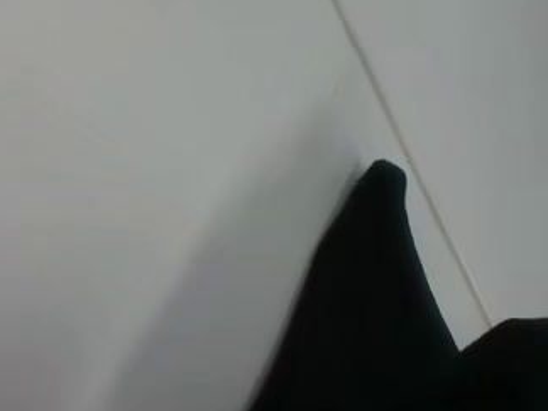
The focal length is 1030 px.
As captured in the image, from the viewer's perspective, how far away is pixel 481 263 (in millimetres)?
403

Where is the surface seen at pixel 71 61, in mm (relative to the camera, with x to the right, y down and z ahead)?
(-41, -29, 208)

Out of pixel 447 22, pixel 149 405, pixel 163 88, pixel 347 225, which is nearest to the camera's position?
pixel 149 405

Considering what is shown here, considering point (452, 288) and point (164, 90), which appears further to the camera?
point (452, 288)

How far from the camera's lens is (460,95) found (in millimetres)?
431

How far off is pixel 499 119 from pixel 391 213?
0.593ft

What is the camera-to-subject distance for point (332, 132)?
315 millimetres

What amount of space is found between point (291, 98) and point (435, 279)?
0.315 ft

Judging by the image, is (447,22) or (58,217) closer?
(58,217)

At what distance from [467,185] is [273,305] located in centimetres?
17.5

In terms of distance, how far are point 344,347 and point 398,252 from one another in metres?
0.045

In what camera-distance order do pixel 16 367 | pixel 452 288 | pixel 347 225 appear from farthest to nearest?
pixel 452 288 > pixel 347 225 > pixel 16 367

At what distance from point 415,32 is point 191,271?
0.664 ft

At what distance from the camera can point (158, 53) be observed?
23.8 centimetres

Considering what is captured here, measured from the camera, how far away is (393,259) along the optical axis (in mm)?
294

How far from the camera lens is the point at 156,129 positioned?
0.752ft

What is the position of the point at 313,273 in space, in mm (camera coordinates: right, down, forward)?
(11, 18, 278)

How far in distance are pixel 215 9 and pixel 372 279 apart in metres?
0.085

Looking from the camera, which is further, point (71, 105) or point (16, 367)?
point (71, 105)

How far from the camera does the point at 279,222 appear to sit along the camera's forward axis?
0.891 ft

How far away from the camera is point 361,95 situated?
13.43 inches

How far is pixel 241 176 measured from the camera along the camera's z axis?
0.259 meters

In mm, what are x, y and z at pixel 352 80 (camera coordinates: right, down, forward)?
(25, -41, 338)
